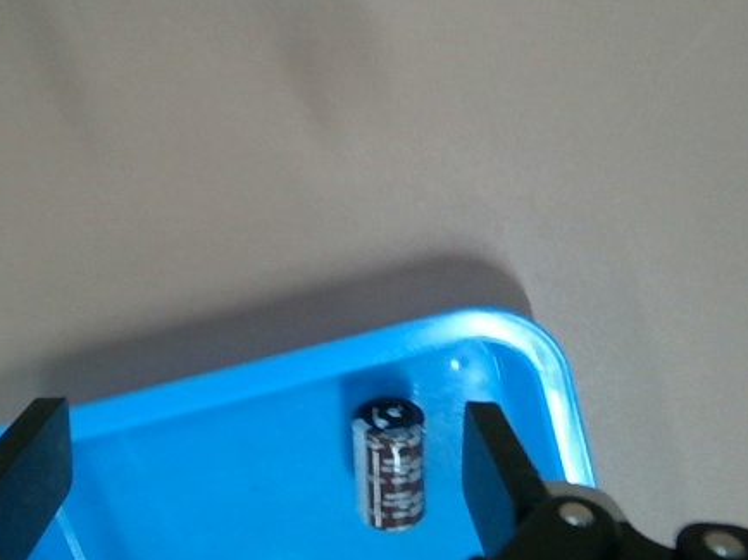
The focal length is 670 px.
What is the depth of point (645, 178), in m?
0.270
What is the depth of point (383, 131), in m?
0.270
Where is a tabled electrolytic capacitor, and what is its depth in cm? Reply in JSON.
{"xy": [390, 426], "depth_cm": 27.3}
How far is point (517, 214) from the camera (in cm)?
27.6
